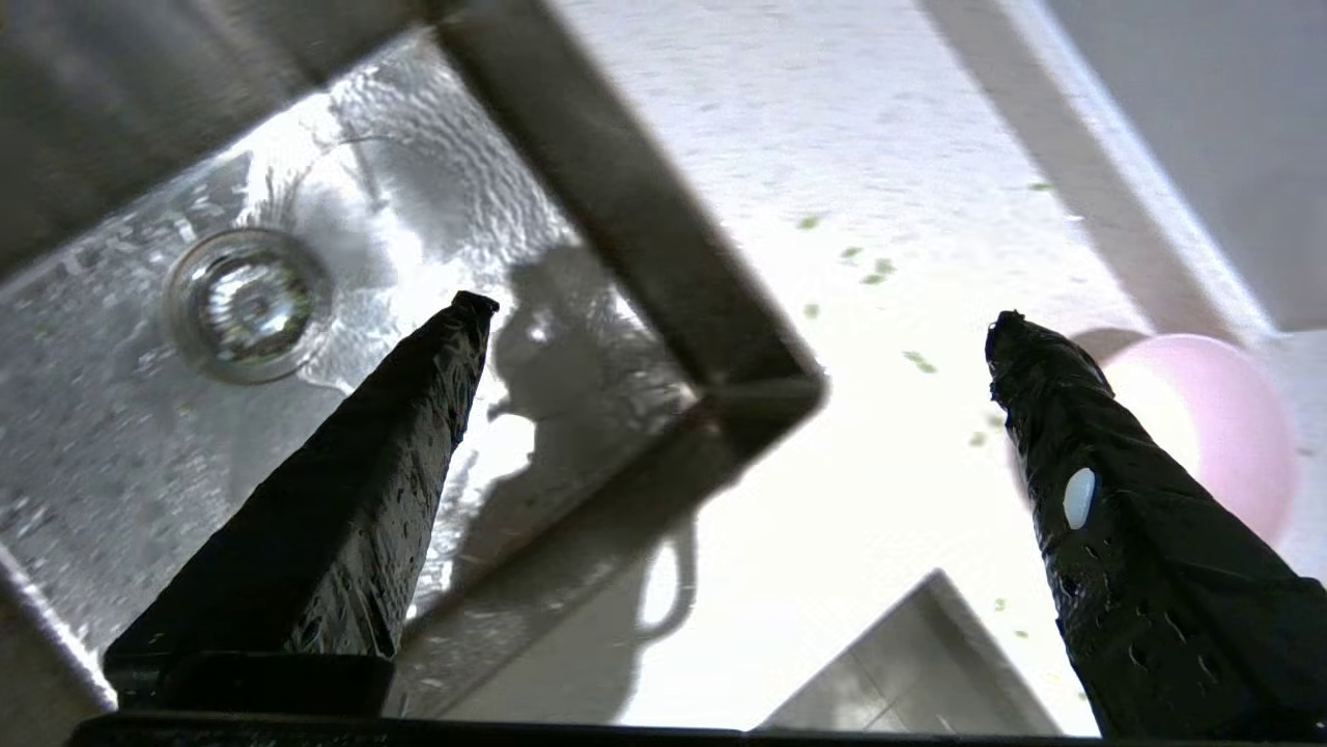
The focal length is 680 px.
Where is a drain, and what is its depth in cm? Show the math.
Position in the image: (251, 288)
Edges: (167, 306), (331, 306)
Span in the image = 331 − 167 = 164 px
Actual span ≈ 11.6 cm
Distance = focal length × actual span ÷ span in the image = 680 × 11.6 ÷ 164 = 48.1 cm
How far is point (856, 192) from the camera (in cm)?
35.8
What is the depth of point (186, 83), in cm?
42.3
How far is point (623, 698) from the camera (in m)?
0.32
